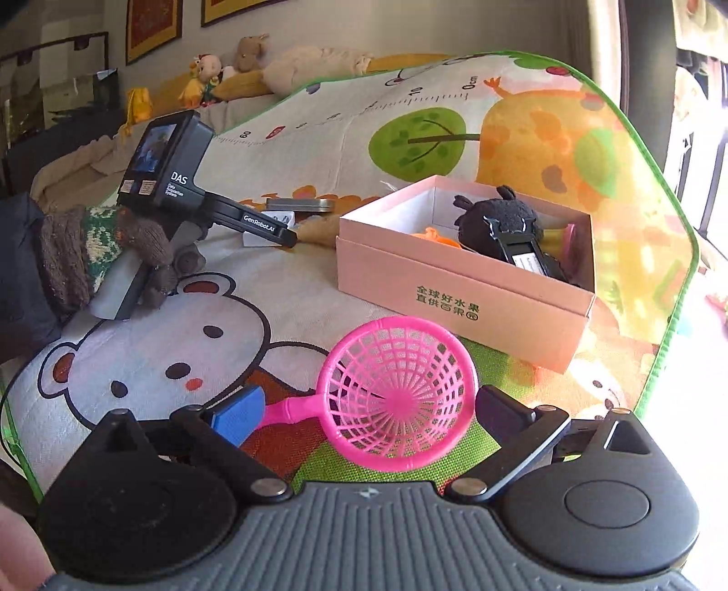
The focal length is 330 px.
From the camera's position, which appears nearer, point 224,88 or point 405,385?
point 405,385

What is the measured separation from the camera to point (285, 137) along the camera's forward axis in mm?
675

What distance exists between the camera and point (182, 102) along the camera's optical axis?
1.359 m

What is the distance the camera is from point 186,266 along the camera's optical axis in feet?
0.932

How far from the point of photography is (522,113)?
1.284ft

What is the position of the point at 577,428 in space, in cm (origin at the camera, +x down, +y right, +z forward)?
(3.6, 6.1, 8.1)

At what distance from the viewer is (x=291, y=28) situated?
111.0 centimetres

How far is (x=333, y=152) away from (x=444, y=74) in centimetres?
26.4

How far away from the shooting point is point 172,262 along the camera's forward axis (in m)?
0.272

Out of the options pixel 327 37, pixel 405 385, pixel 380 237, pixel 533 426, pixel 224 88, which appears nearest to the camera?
pixel 533 426

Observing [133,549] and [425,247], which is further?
[425,247]

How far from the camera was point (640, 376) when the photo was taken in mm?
214

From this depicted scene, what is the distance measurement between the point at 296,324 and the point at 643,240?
0.417 metres

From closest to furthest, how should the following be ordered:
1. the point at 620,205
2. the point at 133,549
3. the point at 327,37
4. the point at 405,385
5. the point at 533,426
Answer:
the point at 133,549 → the point at 533,426 → the point at 405,385 → the point at 620,205 → the point at 327,37

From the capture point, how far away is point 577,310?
0.611 ft

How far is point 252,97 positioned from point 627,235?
4.575 feet

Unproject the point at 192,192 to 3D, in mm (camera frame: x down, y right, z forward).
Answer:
(-94, -143, 239)

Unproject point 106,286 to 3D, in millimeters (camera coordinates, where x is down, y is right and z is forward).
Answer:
(-18, -220, 224)

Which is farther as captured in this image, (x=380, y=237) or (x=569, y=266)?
(x=569, y=266)

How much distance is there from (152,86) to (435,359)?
95.53 inches

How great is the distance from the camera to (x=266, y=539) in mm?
43

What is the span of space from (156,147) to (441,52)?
1.209 meters

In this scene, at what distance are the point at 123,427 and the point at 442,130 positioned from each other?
509 mm
